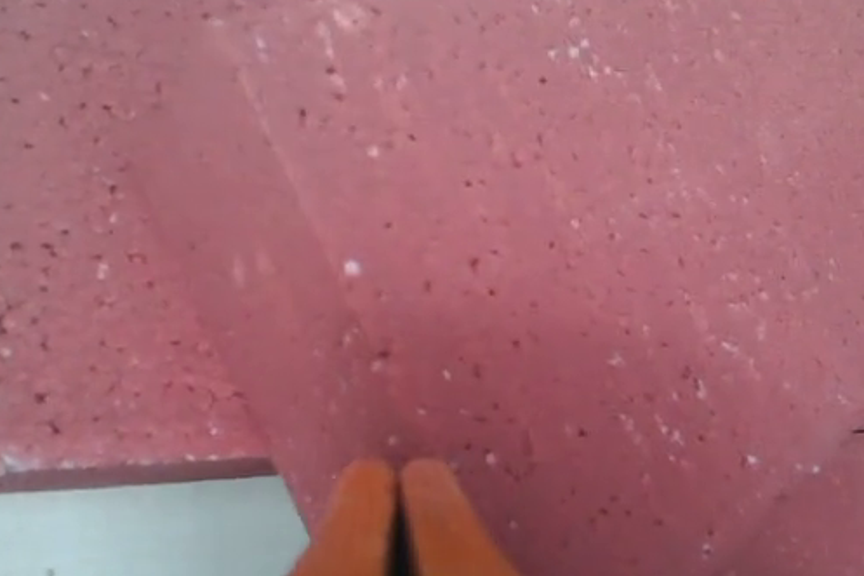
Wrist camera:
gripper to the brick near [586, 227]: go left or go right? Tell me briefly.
Right, as far as I can tell.

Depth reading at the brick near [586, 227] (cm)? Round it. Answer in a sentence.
It's roughly 16 centimetres from the lens.

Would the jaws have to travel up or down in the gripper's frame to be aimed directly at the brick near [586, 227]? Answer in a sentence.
It's up in the gripper's frame.

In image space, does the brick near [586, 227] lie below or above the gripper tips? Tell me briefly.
The brick near [586, 227] appears above the gripper tips in the frame.

